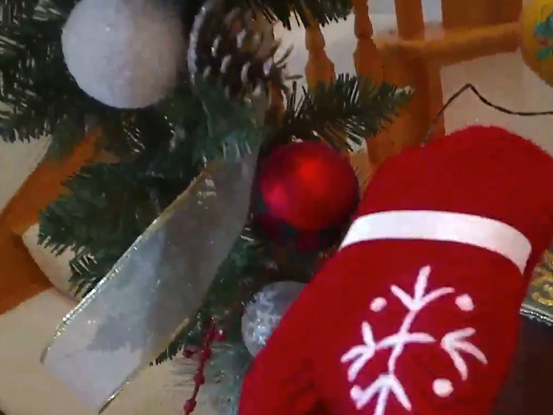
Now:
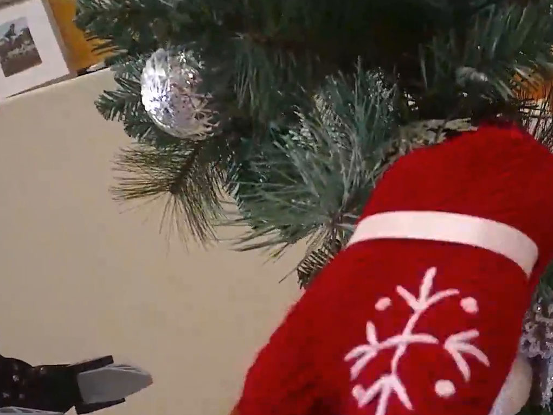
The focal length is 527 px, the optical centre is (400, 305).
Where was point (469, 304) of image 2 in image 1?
moved
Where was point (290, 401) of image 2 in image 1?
moved
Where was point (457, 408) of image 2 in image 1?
on the gripper
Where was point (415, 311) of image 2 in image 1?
moved
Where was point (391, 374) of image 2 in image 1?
moved
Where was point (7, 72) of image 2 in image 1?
out of view
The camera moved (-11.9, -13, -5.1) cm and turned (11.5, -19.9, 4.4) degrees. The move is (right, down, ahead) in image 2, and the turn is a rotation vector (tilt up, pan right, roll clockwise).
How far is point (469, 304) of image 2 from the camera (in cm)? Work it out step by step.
In image 1: it moved, so can't triangulate
Depth ≈ 10.9 cm
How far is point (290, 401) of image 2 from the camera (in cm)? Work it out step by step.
In image 1: it moved, so can't triangulate
Depth ≈ 11.1 cm
